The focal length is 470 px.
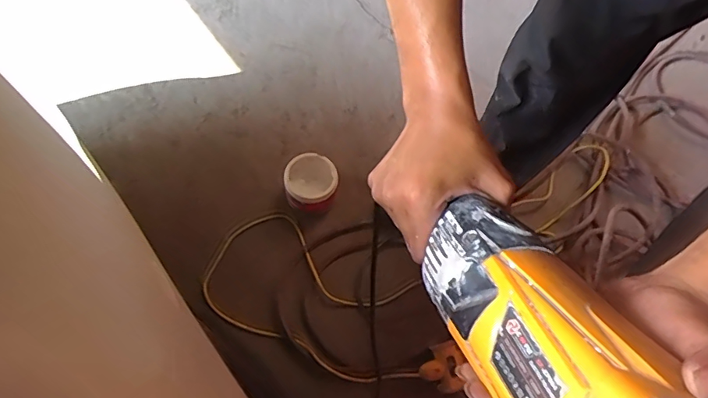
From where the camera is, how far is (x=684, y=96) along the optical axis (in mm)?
1136

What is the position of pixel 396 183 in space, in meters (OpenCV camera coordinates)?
(0.031, -0.011, 0.341)

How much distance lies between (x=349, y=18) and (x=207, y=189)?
0.58m

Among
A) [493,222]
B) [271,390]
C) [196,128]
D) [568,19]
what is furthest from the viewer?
[196,128]

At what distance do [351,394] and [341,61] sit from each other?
0.77m

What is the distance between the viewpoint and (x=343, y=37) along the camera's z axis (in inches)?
47.23

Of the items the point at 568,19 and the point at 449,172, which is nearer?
the point at 449,172

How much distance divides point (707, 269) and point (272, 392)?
667 millimetres

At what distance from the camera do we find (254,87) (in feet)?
3.65

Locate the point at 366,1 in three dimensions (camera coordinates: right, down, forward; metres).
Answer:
(0.032, -0.522, 1.247)

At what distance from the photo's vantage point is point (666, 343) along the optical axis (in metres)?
0.23

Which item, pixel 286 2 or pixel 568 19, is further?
pixel 286 2

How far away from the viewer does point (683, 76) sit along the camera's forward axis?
44.76 inches

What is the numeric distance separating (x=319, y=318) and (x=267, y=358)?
0.12 metres

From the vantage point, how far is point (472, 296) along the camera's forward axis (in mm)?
265

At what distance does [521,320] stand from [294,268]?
0.72 metres

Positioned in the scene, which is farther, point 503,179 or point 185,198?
point 185,198

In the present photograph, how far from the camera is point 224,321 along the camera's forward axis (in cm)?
86.1

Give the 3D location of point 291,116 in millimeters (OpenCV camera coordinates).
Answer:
(-144, -189, 1086)

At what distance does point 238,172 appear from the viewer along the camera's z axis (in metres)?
1.02

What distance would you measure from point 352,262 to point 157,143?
1.649 ft

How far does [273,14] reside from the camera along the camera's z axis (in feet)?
3.95

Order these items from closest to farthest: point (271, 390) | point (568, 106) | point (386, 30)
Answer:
1. point (568, 106)
2. point (271, 390)
3. point (386, 30)
